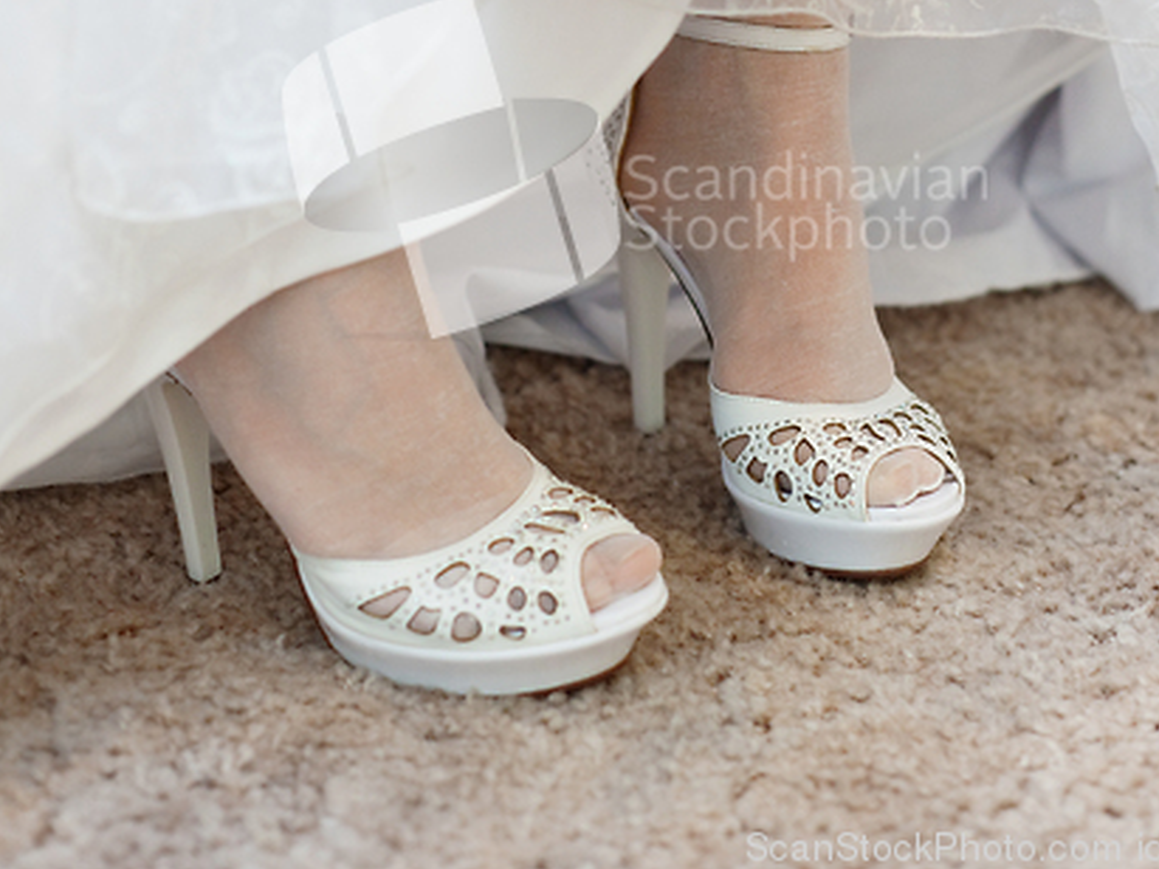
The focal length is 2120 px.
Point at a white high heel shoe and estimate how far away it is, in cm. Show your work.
Position in the image: (788, 435)
Endpoints: (681, 29), (867, 571)
Apparent span = √((867 - 681)² + (571 - 29)²) = 573 px
Actual span ≈ 20.0 cm
Distance from the camera = focal length × actual span / apparent span = 2120 × 20.0 / 573 = 74.0 cm
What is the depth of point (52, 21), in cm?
61.9
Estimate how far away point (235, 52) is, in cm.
62.8
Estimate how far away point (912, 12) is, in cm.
73.0
